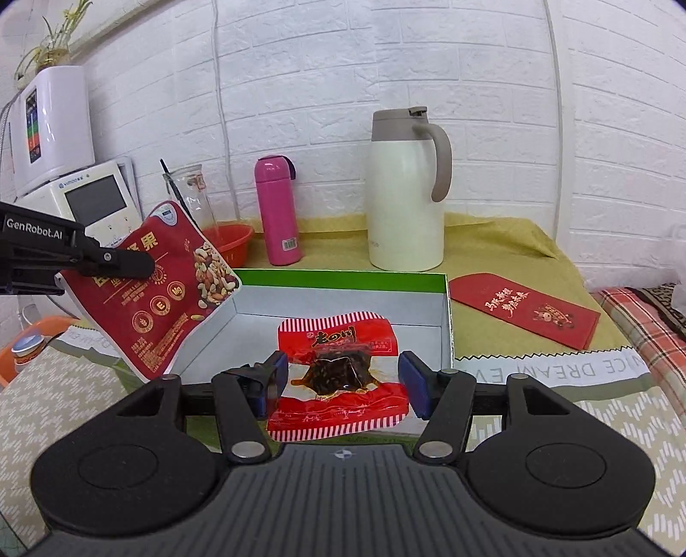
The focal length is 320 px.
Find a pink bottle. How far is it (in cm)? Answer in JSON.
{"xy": [275, 172], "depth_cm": 52.2}
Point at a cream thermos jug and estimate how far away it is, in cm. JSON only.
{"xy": [410, 157], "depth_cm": 44.3}
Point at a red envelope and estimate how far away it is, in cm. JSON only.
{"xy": [568, 324], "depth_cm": 32.0}
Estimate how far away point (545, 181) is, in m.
0.510
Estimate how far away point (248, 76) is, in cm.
52.4
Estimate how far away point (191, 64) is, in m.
0.522
